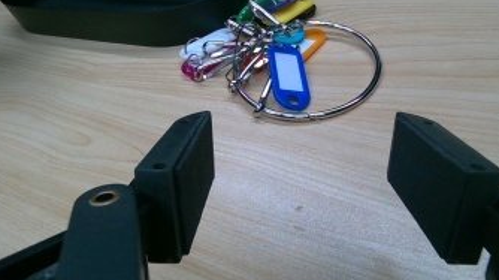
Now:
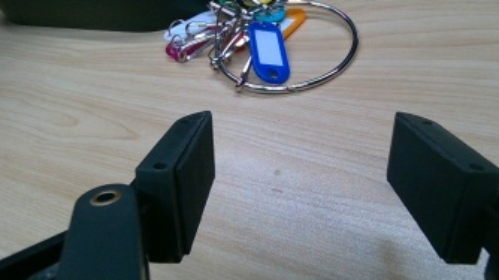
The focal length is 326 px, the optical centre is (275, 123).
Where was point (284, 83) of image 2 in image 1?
[304, 110]
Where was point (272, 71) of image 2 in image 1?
[292, 96]
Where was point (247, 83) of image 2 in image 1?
[266, 108]
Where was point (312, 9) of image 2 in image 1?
[333, 31]
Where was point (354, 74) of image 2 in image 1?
[378, 103]
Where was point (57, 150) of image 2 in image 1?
[69, 171]
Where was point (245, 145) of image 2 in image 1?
[265, 177]
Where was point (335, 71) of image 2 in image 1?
[358, 99]
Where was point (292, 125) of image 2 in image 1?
[313, 156]
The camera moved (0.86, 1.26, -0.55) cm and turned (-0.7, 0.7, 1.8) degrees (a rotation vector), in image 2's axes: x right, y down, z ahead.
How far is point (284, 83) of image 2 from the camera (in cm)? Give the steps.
Match in image 1: (304, 110)
Lens distortion: small
Corrected for the turn = (304, 110) rotated by (0.7, -0.7, -1.8) degrees = (300, 105)
Parallax in y = 105 - 83 = 22 px
Pixels from centre = 105 - 123 = -18 px
Depth = (focal length × move down - pixels from centre × move ahead) / parallax = (326 × 1.26 - (-18) × (-0.55)) / 22 = (410.76 - 9.9) / 22 = 400.86 / 22 = 18.2 cm
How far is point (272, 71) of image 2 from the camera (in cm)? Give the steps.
Match in image 1: (292, 96)
Lens distortion: small
Corrected for the turn = (292, 96) rotated by (0.7, -0.7, -1.8) degrees = (287, 92)
Parallax in y = 92 - 71 = 21 px
Pixels from centre = 92 - 123 = -31 px
Depth = (focal length × move down - pixels from centre × move ahead) / parallax = (326 × 1.26 - (-31) × (-0.55)) / 21 = (410.76 - 17.05) / 21 = 393.71 / 21 = 18.7 cm
